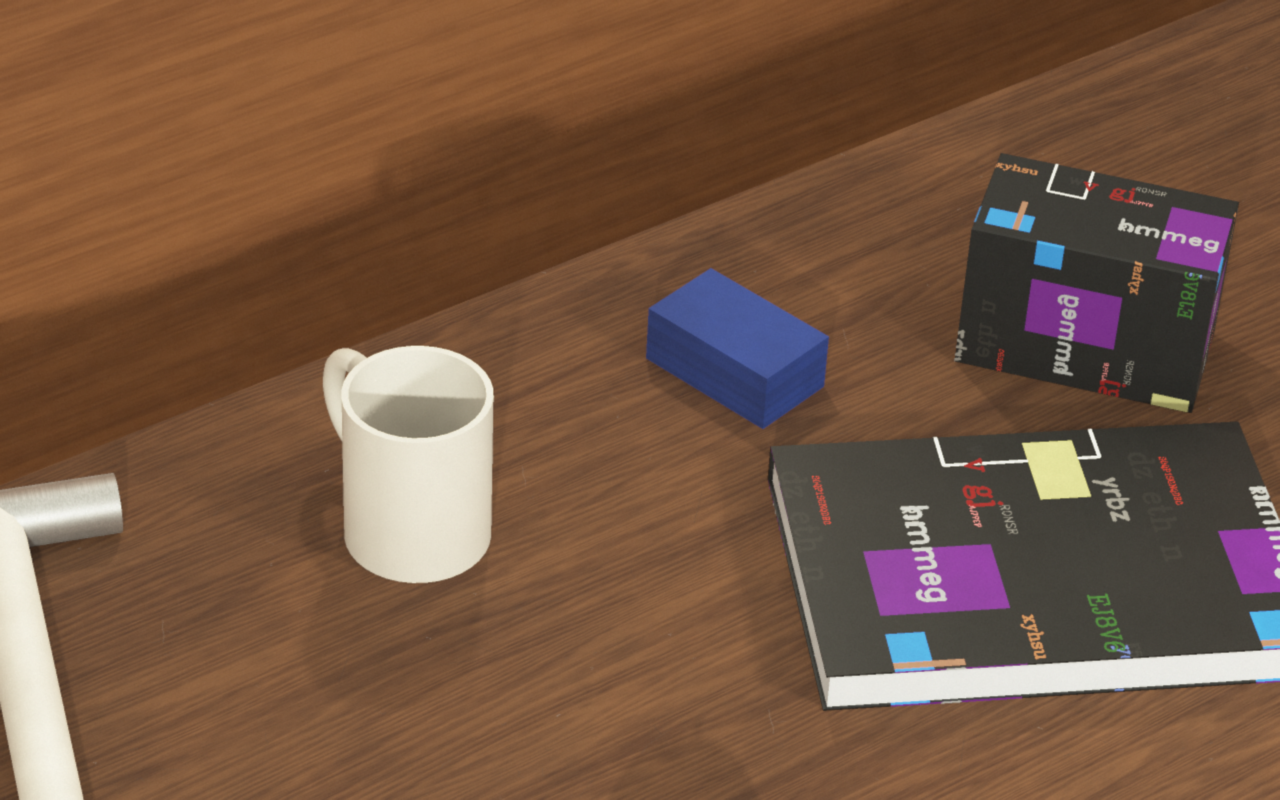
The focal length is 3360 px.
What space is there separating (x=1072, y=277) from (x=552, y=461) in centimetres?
25.8

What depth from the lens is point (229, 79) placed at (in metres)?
1.82

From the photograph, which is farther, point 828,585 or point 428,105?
point 428,105

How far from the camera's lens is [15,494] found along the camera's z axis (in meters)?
1.48

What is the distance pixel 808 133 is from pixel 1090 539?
0.68 meters

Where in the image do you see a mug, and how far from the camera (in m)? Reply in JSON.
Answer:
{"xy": [413, 482], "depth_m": 1.451}

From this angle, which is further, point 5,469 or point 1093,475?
point 5,469

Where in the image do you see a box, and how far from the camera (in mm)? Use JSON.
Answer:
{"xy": [1095, 281], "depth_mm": 1570}

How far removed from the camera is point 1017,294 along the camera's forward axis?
62.53 inches

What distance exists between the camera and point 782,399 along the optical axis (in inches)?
62.24

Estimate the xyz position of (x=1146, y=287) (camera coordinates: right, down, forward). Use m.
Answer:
(0.236, -0.052, 1.564)

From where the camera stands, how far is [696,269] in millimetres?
1673

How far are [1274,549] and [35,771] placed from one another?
552 millimetres

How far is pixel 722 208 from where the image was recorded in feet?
5.62

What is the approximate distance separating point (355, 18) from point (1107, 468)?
1.778ft

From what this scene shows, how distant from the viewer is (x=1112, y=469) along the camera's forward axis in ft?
5.04

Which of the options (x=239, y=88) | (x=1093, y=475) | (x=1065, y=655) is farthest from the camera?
(x=239, y=88)

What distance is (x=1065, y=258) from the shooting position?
5.142ft

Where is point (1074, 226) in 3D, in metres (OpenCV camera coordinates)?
(0.204, -0.081, 1.577)
